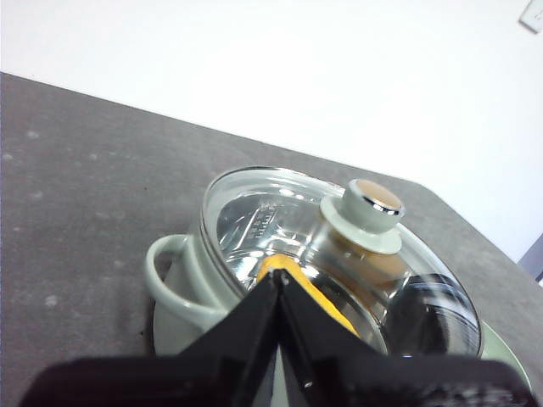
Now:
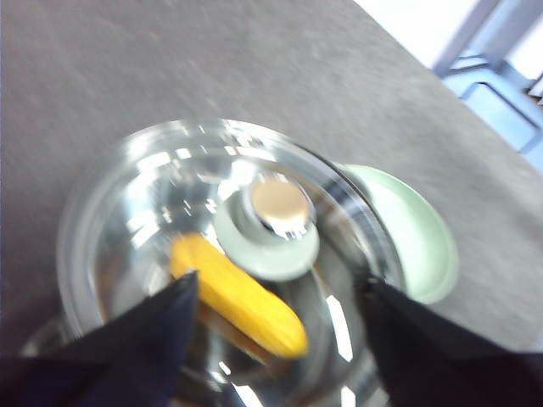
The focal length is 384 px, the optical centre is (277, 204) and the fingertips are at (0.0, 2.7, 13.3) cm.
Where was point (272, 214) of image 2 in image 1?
[372, 196]
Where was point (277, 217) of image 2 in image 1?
[376, 199]
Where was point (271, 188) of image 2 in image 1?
[372, 187]
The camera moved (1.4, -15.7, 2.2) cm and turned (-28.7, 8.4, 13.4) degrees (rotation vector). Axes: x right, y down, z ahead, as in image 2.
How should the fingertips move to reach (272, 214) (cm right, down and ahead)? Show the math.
In image 1: (372, 196)
Lens distortion: small
With the camera's turn undone = (372, 196) rotated by (28.7, -8.4, -13.4) degrees = (294, -32)
Parallax in y = -32 - 214 = -246 px
Pixels from centre = -32 - 204 = -236 px
Depth = (focal length × move down - pixels from centre × move ahead) / parallax = (384 × (-15.7) - (-236) × 2.2) / (-246) = (-6028.8 - (-519.2)) / (-246) = -5509.6 / (-246) = 22.4 cm
Right of the camera = (x - centre x) × depth / focal length = (272 - 277) × 22.4 / 384 = -0.3 cm
Down from the camera = (y - centre y) × depth / focal length = (214 - 204) × 22.4 / 384 = 0.6 cm
Offset = (right, down, depth) - fingertips = (-0.3, 0.6, 22.4) - (0.0, 2.7, 13.3) = (-0.3, -2.1, 9.1) cm
If I closed now, would that point be between the fingertips? no
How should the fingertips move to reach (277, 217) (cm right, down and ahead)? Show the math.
In image 1: (376, 199)
Lens distortion: small
With the camera's turn undone = (376, 199) rotated by (28.7, -8.4, -13.4) degrees = (299, -29)
Parallax in y = -29 - 217 = -246 px
Pixels from centre = -29 - 204 = -233 px
Depth = (focal length × move down - pixels from centre × move ahead) / parallax = (384 × (-15.7) - (-233) × 2.2) / (-246) = (-6028.8 - (-512.6)) / (-246) = -5516.2 / (-246) = 22.4 cm
Right of the camera = (x - centre x) × depth / focal length = (277 - 277) × 22.4 / 384 = 0.0 cm
Down from the camera = (y - centre y) × depth / focal length = (217 - 204) × 22.4 / 384 = 0.8 cm
Offset = (right, down, depth) - fingertips = (0.0, 0.8, 22.4) - (0.0, 2.7, 13.3) = (0.0, -1.9, 9.1) cm
If I closed now, would that point be between the fingertips? no
